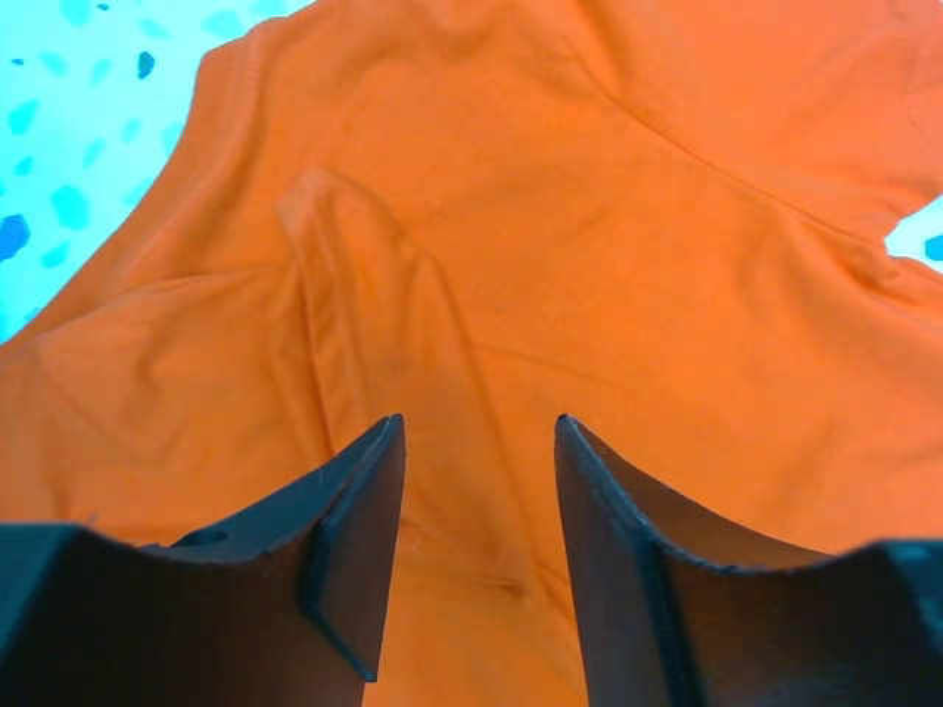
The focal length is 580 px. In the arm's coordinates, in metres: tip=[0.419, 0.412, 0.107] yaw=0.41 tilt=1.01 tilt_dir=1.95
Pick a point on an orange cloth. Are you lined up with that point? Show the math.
Orange cloth: at (482, 220)
Going straight down, the gripper lands at: (470, 434)
Error right in the picture ~ 0.005 m
Error up in the picture ~ 0.088 m
Picture right, in the arm's axes = (cos(yaw), sin(yaw)) = (cos(0.41), sin(0.41)) = (0.917, 0.399)
Picture up, in the arm's axes = (-sin(yaw), cos(yaw)) = (-0.399, 0.917)
Move = error right * picture right + error up * picture up = 0.005 * (0.917, 0.399) + 0.088 * (-0.399, 0.917) = (-0.031, 0.083) m
Target = tip + move = (0.419, 0.412) + (-0.031, 0.083) = (0.388, 0.495) m
Distance to move = sqrt((-0.031)**2 + 0.083**2) = 0.089 m
Lined up (within 0.02 m)? 0.089 >= 0.02, so no
